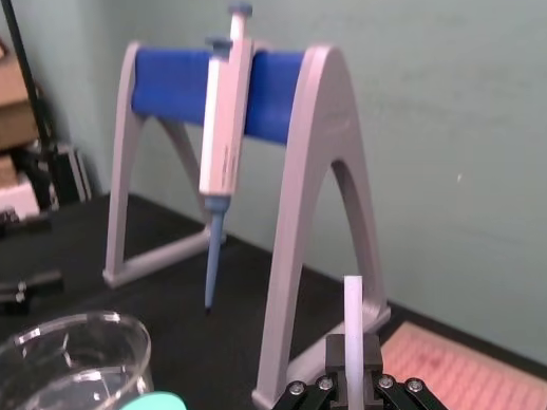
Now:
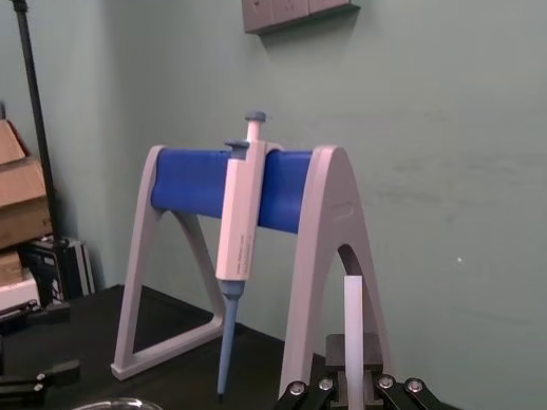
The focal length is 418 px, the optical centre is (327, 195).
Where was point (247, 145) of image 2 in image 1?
[230, 43]
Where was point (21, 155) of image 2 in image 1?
[0, 55]
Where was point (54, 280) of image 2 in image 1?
[51, 184]
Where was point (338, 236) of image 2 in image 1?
[331, 150]
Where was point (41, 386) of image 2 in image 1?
[23, 296]
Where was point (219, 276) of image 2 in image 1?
[202, 189]
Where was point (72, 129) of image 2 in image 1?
[51, 25]
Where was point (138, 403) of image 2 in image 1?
[116, 318]
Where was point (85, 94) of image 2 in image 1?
out of view
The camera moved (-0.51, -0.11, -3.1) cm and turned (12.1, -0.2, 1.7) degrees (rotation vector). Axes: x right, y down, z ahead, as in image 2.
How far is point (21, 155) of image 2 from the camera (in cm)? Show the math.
Match in image 1: (0, 55)
Lens distortion: small
Corrected for the turn = (0, 55) rotated by (-12.1, 0.2, -1.7) degrees = (14, 157)
Disparity in x = 14 - 21 = -7 px, too small to triangulate
Depth: about 153.5 cm
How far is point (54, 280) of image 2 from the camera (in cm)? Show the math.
Match in image 1: (51, 184)
Lens distortion: small
Corrected for the turn = (51, 184) rotated by (-12.1, 0.2, -1.7) degrees = (49, 281)
Disparity in x = 49 - 54 = -5 px, too small to triangulate
Depth: about 149.6 cm
